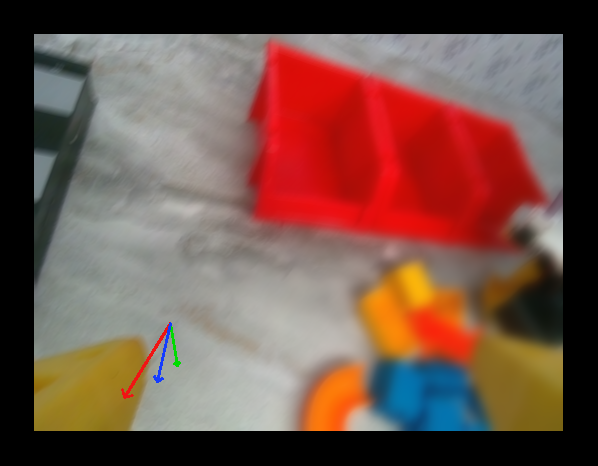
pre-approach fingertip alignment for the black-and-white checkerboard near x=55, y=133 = Left by 7.4 inches, up by 1.4 inches
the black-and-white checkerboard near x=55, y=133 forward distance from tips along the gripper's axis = 6.9 inches
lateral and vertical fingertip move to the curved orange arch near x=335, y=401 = Right by 1.0 inches, down by 6.4 inches
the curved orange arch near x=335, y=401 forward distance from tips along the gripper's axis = 4.2 inches
